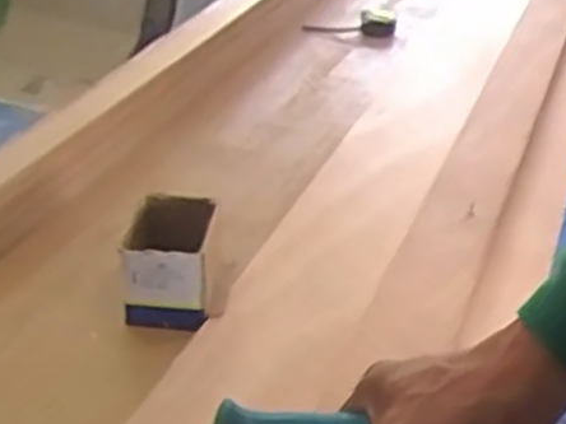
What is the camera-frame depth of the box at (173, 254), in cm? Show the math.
Edges: (167, 194), (167, 329)
Real size parallel to the image plane ≈ 15.8 cm
Size in the image = 329 − 194 = 135 px
Focal length ≈ 880 px
Depth = focal length × real size / size in the image = 880 × 15.8 / 135 = 103.0 cm
